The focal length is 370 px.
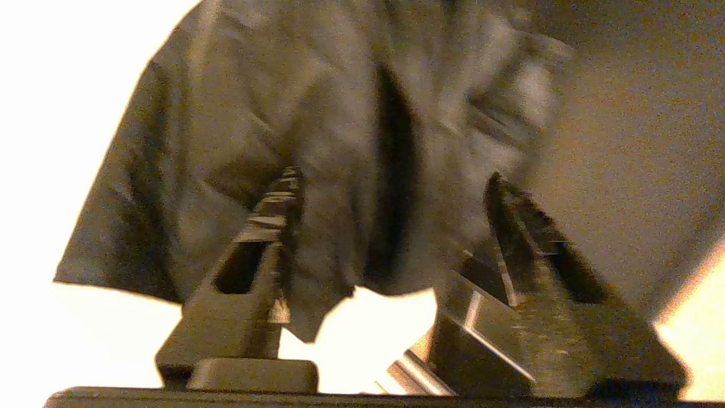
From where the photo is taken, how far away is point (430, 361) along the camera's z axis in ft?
2.360

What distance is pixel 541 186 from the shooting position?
380 millimetres
